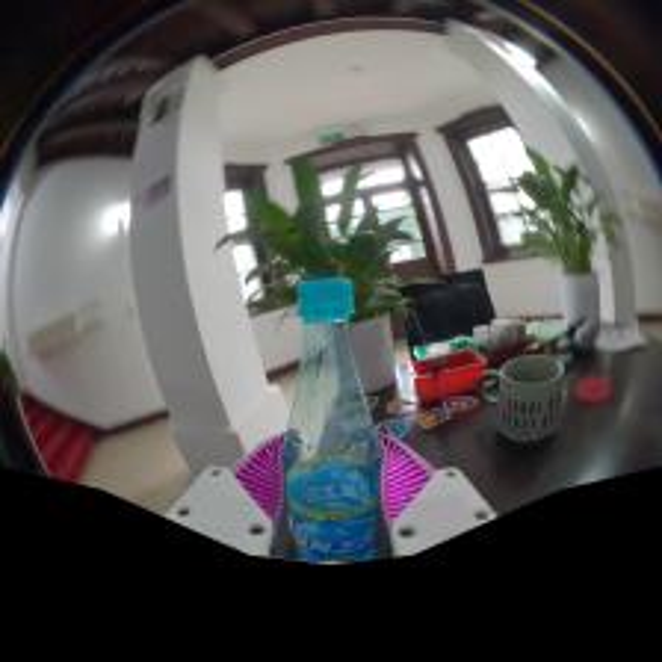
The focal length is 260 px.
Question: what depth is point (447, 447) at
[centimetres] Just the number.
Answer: 29

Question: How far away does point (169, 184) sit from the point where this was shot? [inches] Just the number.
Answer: 36

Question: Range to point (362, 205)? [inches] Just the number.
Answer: 137

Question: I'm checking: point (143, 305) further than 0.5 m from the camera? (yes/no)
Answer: Yes.

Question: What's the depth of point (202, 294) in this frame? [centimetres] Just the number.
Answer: 106

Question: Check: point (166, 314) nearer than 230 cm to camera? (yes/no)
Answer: Yes.

